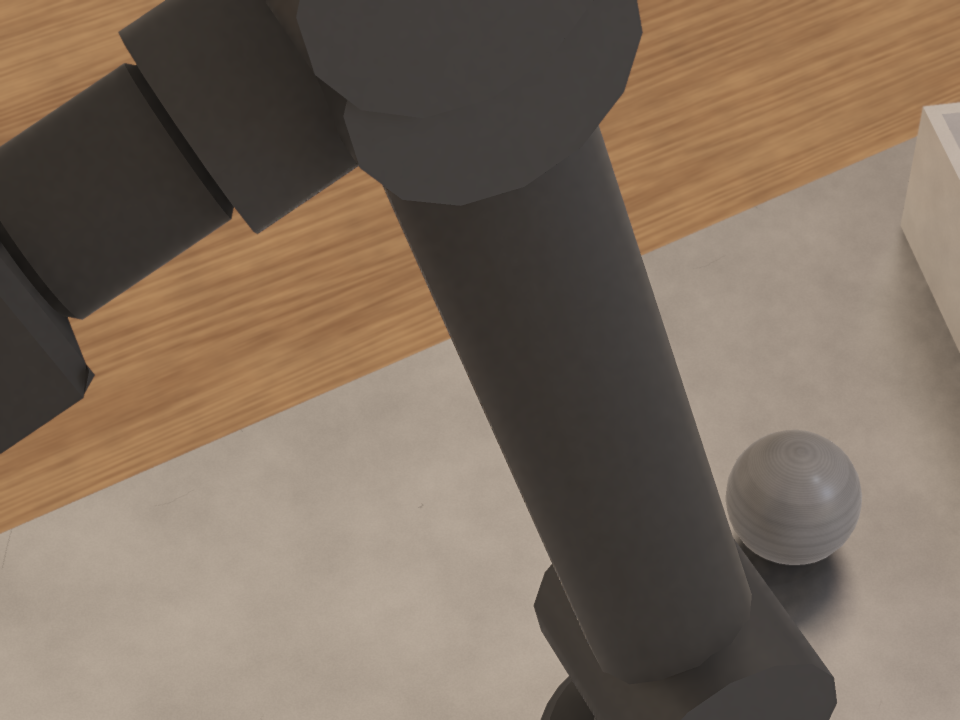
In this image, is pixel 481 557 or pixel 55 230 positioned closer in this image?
pixel 55 230

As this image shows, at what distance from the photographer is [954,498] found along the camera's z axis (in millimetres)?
1006

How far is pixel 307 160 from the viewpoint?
1.808 ft

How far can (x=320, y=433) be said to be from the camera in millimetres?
1030

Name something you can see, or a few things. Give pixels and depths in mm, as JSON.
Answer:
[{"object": "ball", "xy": [793, 497], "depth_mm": 940}]

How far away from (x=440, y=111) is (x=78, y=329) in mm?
1887

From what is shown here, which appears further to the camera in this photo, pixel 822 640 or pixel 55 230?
pixel 822 640

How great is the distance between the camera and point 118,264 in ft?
1.822

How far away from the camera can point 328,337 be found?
237.8 centimetres

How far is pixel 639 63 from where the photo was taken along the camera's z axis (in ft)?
8.876

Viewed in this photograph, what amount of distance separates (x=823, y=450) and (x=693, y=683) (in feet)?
0.650

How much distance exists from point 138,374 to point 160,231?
1804 mm

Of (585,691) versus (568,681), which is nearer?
(585,691)

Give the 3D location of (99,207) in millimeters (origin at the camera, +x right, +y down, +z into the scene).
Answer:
(-91, -36, 547)

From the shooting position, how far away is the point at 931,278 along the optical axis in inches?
43.17

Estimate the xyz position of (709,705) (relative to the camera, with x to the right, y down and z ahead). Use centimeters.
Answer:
(7.8, 11.7, 77.8)

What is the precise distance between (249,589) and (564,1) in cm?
48.3

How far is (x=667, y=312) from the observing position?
3.567ft
